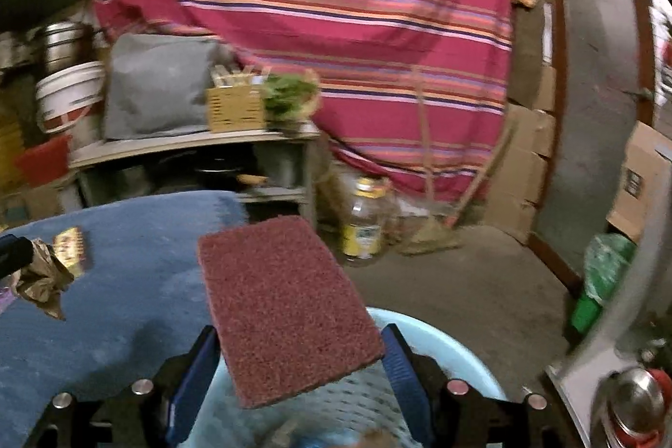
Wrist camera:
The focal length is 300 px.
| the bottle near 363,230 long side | 34 cm |
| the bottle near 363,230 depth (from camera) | 107 cm |
